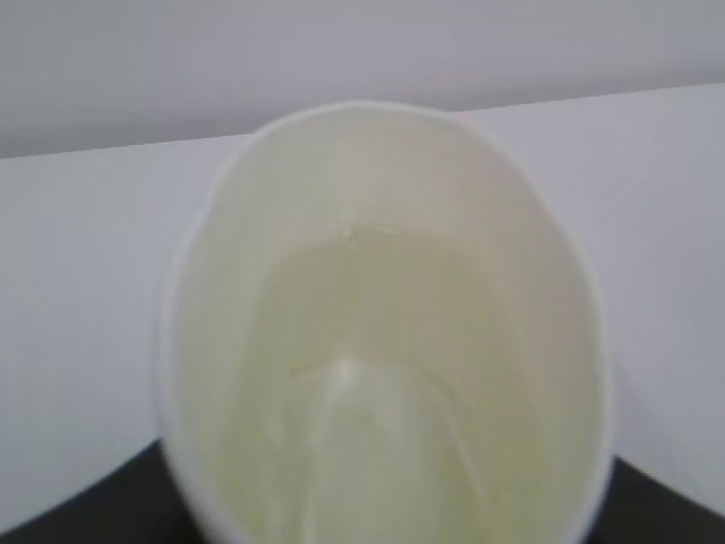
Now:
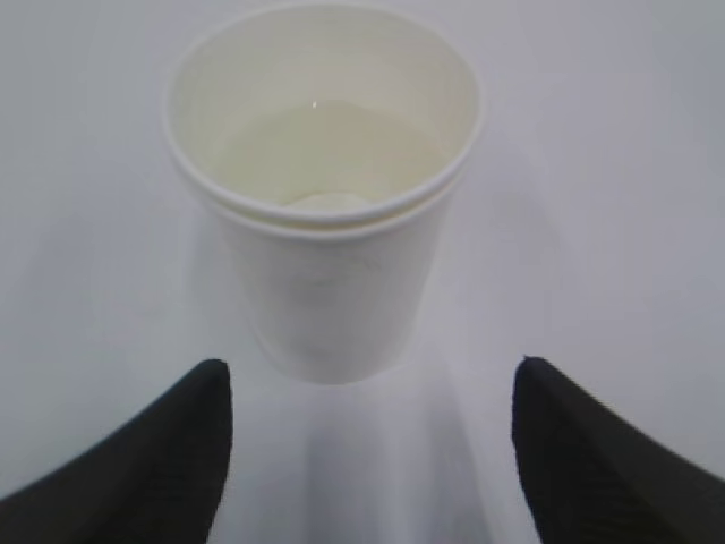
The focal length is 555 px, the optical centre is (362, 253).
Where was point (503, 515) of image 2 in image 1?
out of view
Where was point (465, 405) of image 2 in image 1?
out of view
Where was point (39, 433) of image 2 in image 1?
out of view
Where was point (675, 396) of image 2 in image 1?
out of view
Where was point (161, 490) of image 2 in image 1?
on the gripper
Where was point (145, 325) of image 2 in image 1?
out of view
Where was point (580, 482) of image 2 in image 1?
on the gripper
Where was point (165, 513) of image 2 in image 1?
on the gripper
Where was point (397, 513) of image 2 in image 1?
out of view
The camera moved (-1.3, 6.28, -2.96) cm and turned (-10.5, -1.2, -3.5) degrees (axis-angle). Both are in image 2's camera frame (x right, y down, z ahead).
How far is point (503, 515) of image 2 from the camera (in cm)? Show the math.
In image 1: out of view, so can't triangulate
Depth by eye ≈ 14.2 cm
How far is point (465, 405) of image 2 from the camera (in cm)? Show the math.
In image 1: out of view, so can't triangulate
Depth by eye ≈ 16.1 cm
